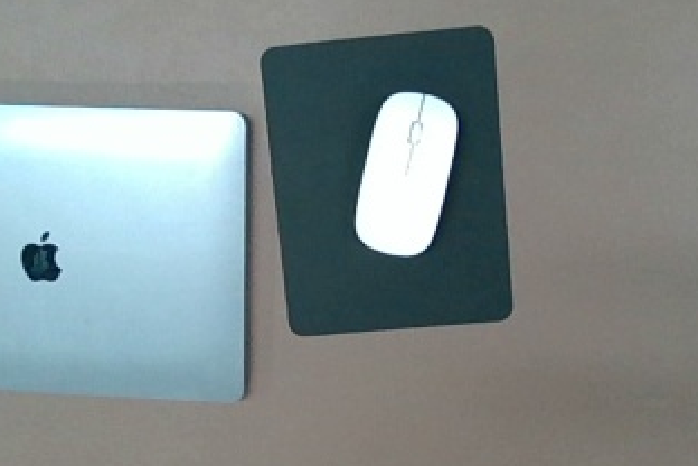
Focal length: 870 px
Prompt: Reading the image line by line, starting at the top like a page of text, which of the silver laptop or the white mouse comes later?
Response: The silver laptop

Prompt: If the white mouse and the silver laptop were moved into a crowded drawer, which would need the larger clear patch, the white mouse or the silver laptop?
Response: The silver laptop

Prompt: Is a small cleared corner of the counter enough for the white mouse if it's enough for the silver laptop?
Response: Yes

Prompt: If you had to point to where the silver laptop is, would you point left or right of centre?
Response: Left

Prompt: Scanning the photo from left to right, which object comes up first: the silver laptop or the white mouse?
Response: The silver laptop

